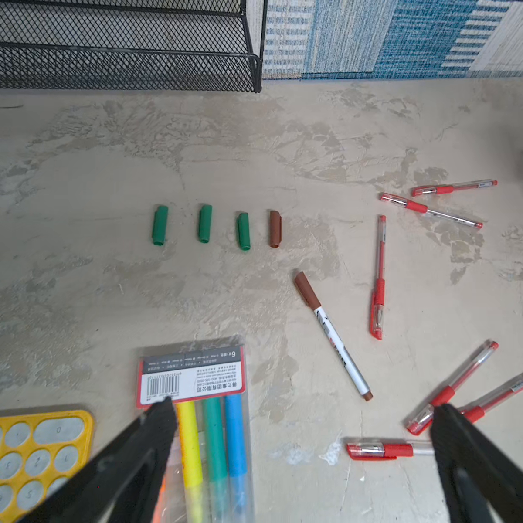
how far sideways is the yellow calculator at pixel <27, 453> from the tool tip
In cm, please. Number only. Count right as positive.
-21.8

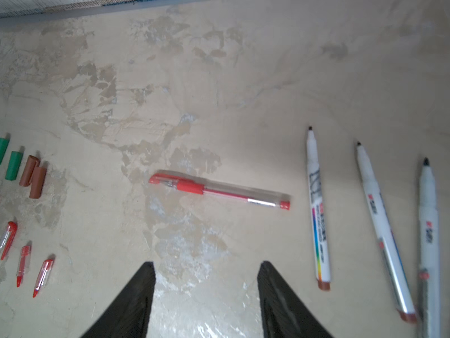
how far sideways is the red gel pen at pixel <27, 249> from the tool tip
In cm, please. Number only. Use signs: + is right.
-25.2

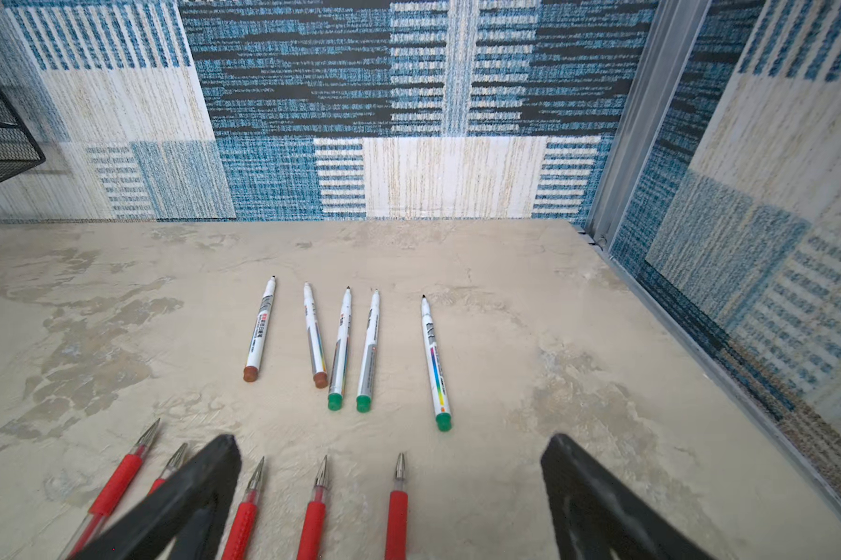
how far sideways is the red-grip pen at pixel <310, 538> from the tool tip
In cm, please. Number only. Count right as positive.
-4.3

